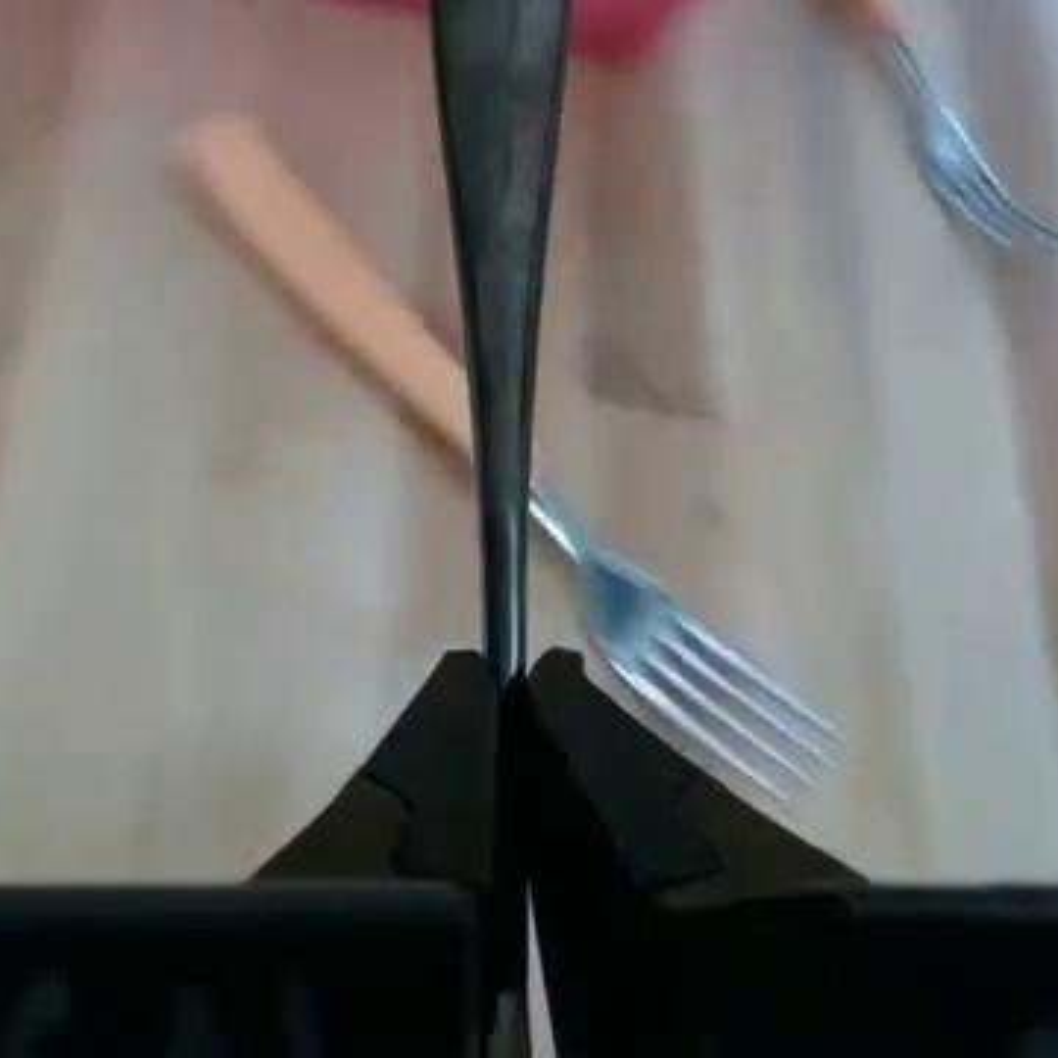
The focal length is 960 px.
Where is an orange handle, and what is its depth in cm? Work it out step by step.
Pixel: (298, 239)
Endpoints: (310, 309), (368, 260)
Span in pixels = √((368 − 310)² + (309 − 260)²) = 76 px
Real span ≈ 1.9 cm
Distance = focal length × real span ÷ span in pixels = 960 × 1.9 ÷ 76 = 24.0 cm
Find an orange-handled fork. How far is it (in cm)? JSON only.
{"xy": [715, 695], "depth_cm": 22.4}
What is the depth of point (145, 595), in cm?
20.3
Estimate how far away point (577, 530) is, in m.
0.227
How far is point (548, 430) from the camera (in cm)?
23.7
